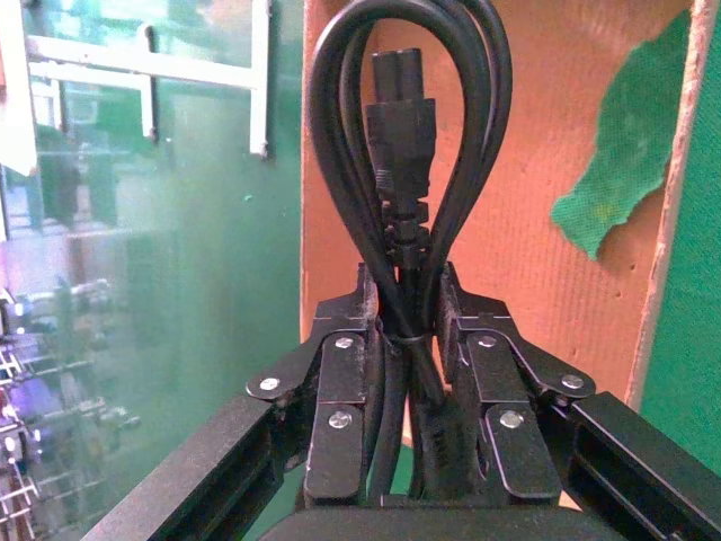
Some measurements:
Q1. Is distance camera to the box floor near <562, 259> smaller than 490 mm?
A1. Yes

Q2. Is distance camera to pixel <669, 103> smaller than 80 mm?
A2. No

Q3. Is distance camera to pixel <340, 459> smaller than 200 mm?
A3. Yes

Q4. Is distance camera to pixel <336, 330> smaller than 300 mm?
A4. Yes

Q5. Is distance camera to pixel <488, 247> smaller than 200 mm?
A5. No

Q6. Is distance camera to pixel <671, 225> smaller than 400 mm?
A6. Yes

